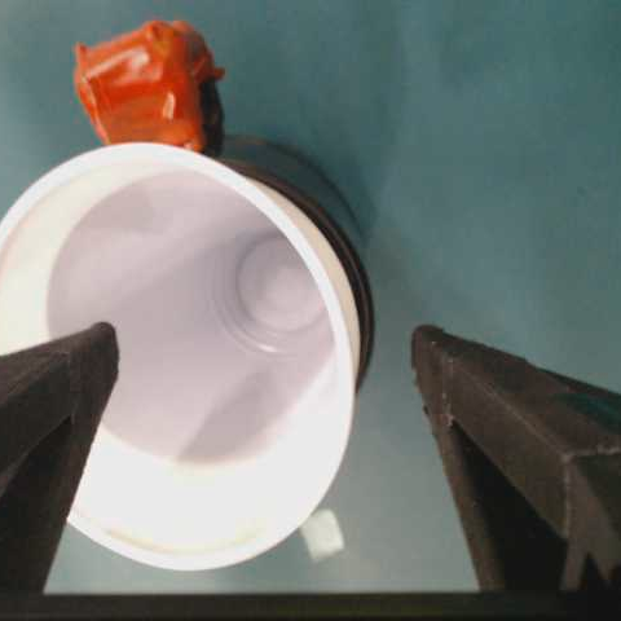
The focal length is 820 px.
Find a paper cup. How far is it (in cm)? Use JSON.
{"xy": [188, 351], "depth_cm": 21.2}
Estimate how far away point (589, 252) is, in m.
0.229
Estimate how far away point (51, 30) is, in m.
0.215
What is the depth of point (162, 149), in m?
0.143
